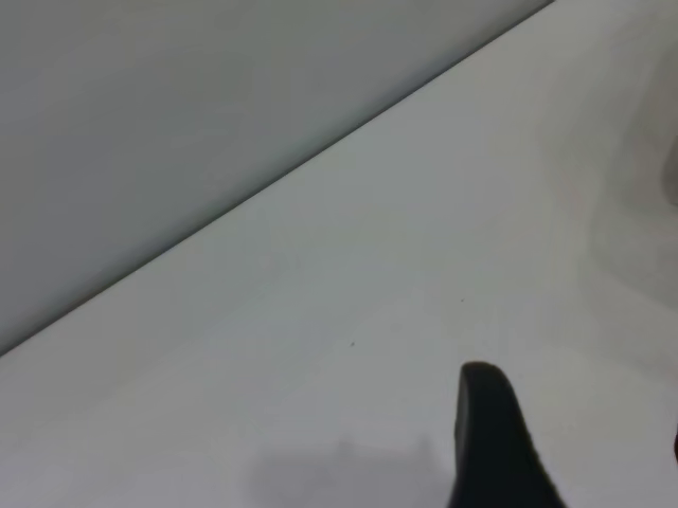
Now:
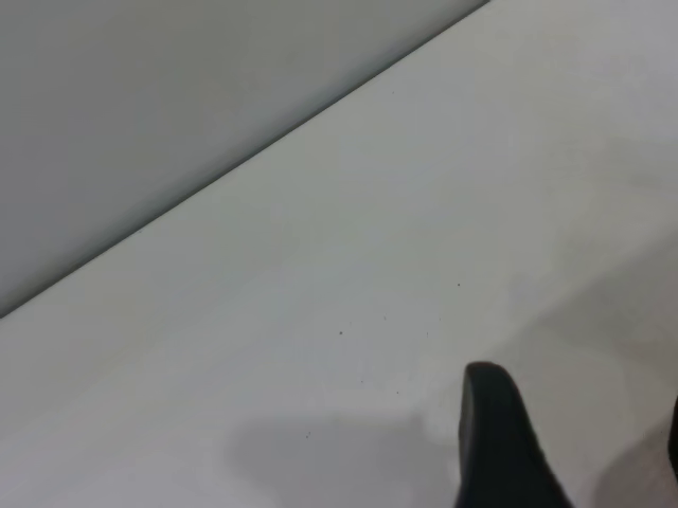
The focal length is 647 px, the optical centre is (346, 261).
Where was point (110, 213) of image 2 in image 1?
[146, 232]
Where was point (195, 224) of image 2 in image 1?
[223, 243]
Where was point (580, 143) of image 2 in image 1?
[581, 169]
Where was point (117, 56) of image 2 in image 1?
[157, 91]
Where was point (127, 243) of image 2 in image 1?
[161, 260]
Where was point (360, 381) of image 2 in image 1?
[373, 388]
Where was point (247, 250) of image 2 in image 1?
[270, 266]
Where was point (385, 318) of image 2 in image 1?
[396, 329]
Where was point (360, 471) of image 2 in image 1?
[372, 471]
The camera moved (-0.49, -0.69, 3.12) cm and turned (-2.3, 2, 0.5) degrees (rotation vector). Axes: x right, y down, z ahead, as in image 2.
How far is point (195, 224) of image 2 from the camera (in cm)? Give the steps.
In image 1: (223, 243)
Lens distortion: small
Without the rotation = (223, 243) rotated by (2.3, -2, -0.5) degrees = (199, 218)
Disparity in y = 218 - 224 = -6 px, too small to triangulate
Depth ~ 40.6 cm
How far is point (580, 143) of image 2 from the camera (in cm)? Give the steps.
In image 1: (581, 169)
Lens distortion: small
Without the rotation = (581, 169) rotated by (2.3, -2, -0.5) degrees = (556, 142)
Disparity in x = 556 - 580 = -24 px
Pixels from centre = 556 - 346 = 210 px
Depth = (focal length * move right - pixels from centre * move ahead) / disparity = (647 * (-0.49) - 210 * 3.12) / (-24) = (-317.03 - 655.2) / (-24) = -972.23 / (-24) = 40.5 cm
